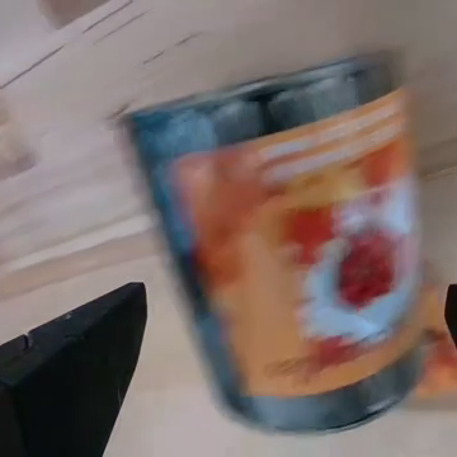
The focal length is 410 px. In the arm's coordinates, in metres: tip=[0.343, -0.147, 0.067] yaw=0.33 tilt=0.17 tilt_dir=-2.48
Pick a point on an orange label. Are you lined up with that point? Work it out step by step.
Orange label: pixel (281, 241)
Where the gripper would land: (295, 303)
Gap right in the picture ≈ -0.003 m
Gap up in the picture ≈ 0.021 m
Picture right, in the arm's axes = (cos(yaw), sin(yaw)) = (cos(0.33), sin(0.33)) = (0.946, 0.324)
Picture up, in the arm's axes = (-sin(yaw), cos(yaw)) = (-0.324, 0.946)
Move = gap right × picture right + gap up × picture up = -0.003 × (0.946, 0.324) + 0.021 × (-0.324, 0.946) = (-0.010, 0.019) m
Goal = tip + move = (0.343, -0.147) + (-0.010, 0.019) = (0.333, -0.128) m
Distance to move = √((-0.010)² + 0.019²) = 0.021 m
Lined up (within 0.02 m)? 0.021 ≥ 0.02, so no
